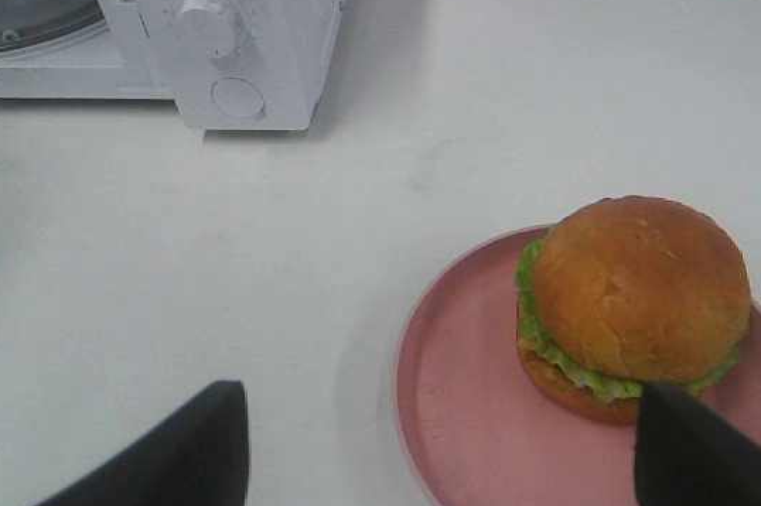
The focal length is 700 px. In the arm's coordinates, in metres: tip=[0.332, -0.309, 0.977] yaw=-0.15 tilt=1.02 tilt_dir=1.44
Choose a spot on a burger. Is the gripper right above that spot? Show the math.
Burger: at (635, 301)
Going straight down, the gripper lands: below the picture
Offset right in the picture: about 0.082 m
Offset up in the picture: about 0.118 m
Picture right, in the arm's axes = (cos(yaw), sin(yaw)) = (cos(-0.15), sin(-0.15)) = (0.989, -0.149)
Picture up, in the arm's axes = (-sin(yaw), cos(yaw)) = (0.149, 0.989)
Move = offset right * picture right + offset up * picture up = 0.082 * (0.989, -0.149) + 0.118 * (0.149, 0.989) = (0.099, 0.104) m
New position = tip + move = (0.332, -0.309) + (0.099, 0.104) = (0.431, -0.205) m
Length of the move = sqrt(0.099^2 + 0.104^2) = 0.144 m
Lined up (within 0.02 m)? 0.144 >= 0.02, so no
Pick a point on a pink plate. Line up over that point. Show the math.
Pink plate: at (473, 428)
Going straight down, the gripper lands: below the picture
Offset right in the picture: about 0.014 m
Offset up in the picture: about 0.102 m
Picture right, in the arm's axes = (cos(yaw), sin(yaw)) = (cos(-0.15), sin(-0.15)) = (0.989, -0.149)
Picture up, in the arm's axes = (-sin(yaw), cos(yaw)) = (0.149, 0.989)
Move = offset right * picture right + offset up * picture up = 0.014 * (0.989, -0.149) + 0.102 * (0.149, 0.989) = (0.029, 0.099) m
New position = tip + move = (0.332, -0.309) + (0.029, 0.099) = (0.361, -0.210) m
Length of the move = sqrt(0.029^2 + 0.099^2) = 0.103 m
Lined up already (within 0.02 m)? 0.103 >= 0.02, so no
